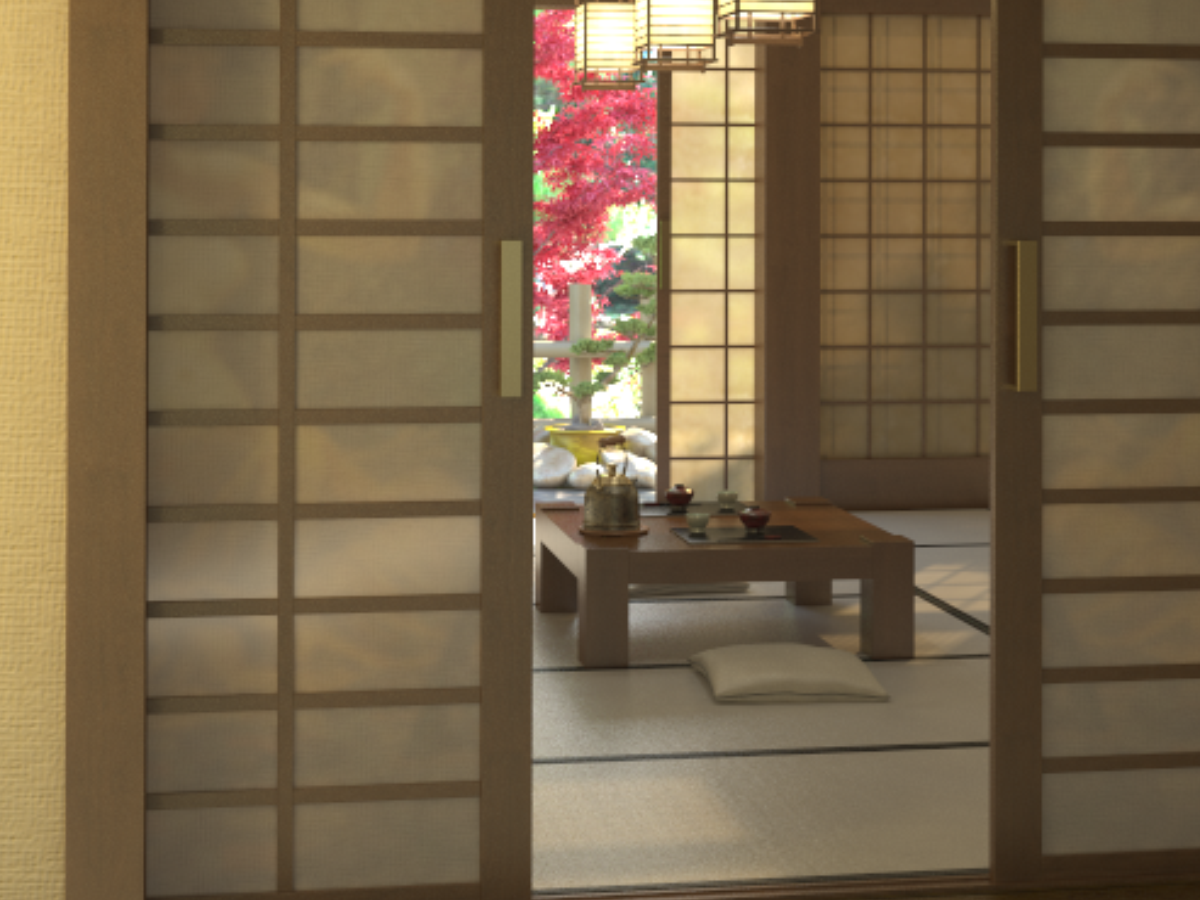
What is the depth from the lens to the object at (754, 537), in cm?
662.0
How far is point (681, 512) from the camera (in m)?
7.17
